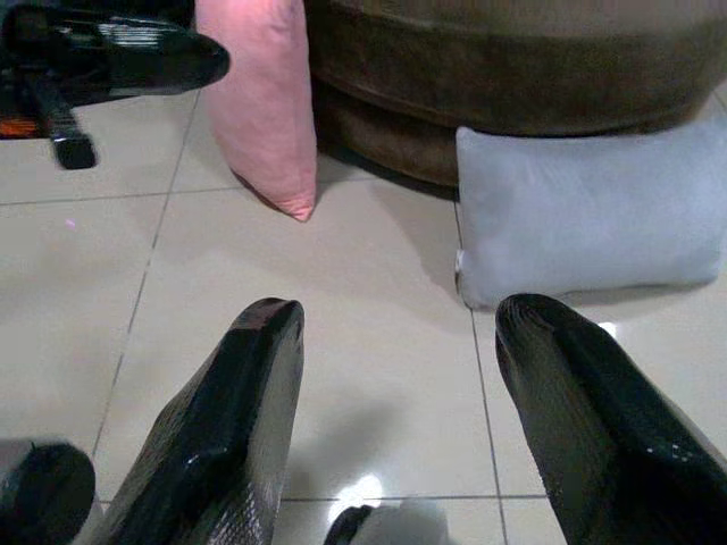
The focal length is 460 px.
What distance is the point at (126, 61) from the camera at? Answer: approximately 23.4 cm
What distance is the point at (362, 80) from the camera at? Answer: approximately 68.5 cm
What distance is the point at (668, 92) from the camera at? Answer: approximately 60.5 cm
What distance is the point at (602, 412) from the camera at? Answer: approximately 6.2 cm
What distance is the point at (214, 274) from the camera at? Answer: approximately 82.0 cm
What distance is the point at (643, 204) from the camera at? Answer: approximately 62.7 cm
